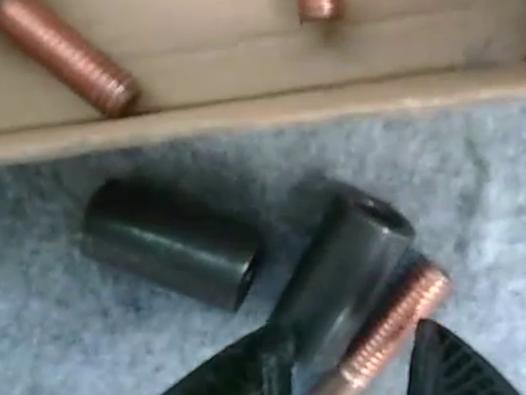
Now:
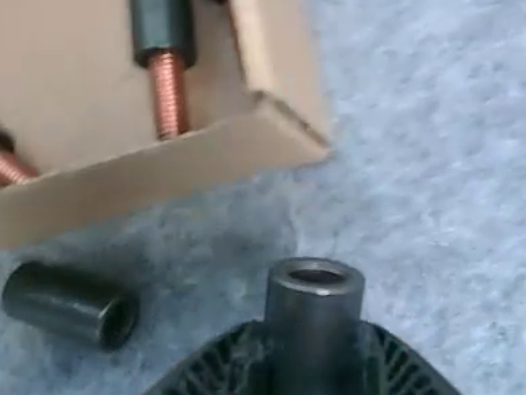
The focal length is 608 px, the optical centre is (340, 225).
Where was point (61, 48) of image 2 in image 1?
out of view
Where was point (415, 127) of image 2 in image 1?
out of view
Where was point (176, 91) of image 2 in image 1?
out of view
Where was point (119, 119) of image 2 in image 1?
out of view
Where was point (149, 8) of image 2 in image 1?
out of view
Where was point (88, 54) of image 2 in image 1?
out of view
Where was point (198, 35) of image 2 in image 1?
out of view
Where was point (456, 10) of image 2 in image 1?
out of view
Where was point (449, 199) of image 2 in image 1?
out of view
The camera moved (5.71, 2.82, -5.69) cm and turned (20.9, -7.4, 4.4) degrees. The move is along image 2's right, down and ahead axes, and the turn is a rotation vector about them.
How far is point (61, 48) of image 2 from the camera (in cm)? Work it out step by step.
Same point in image 1: out of view, so can't triangulate
Depth ≈ 19.4 cm
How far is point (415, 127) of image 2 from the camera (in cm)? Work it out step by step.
Same point in image 1: out of view, so can't triangulate
Depth ≈ 16.6 cm
